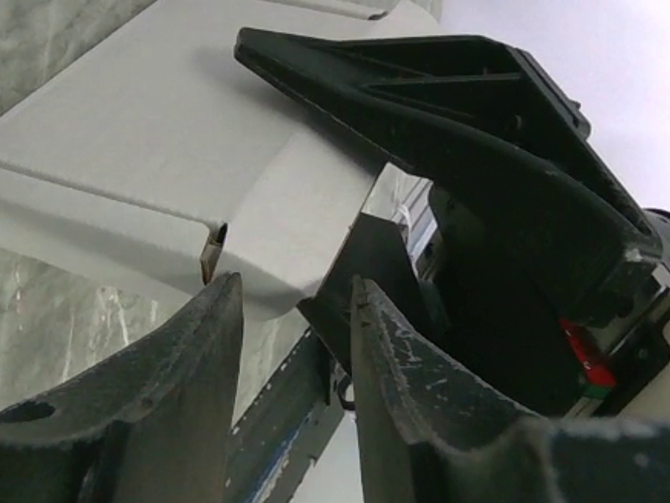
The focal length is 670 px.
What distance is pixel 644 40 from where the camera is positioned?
0.654 metres

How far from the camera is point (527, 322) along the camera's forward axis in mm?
170

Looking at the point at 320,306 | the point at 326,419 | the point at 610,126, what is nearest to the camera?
the point at 320,306

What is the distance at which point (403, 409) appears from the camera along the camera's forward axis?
0.254ft

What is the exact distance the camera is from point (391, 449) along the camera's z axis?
68 millimetres

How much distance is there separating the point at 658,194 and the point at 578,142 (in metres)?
0.632

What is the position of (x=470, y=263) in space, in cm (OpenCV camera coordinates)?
(4.0, 0.3, 19.8)

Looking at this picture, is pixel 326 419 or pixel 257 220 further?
pixel 326 419

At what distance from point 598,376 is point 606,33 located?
2.007 ft

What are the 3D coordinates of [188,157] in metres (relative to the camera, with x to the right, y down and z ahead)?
(-0.038, -0.025, 0.172)

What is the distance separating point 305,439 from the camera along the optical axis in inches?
18.86

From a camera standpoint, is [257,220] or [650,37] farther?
[650,37]

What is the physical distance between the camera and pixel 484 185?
6.05 inches

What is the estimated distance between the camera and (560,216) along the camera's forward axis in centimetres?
14.1

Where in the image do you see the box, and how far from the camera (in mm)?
[151, 137], 177 mm

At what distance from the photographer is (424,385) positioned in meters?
0.087

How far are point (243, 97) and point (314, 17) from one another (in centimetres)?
5.8
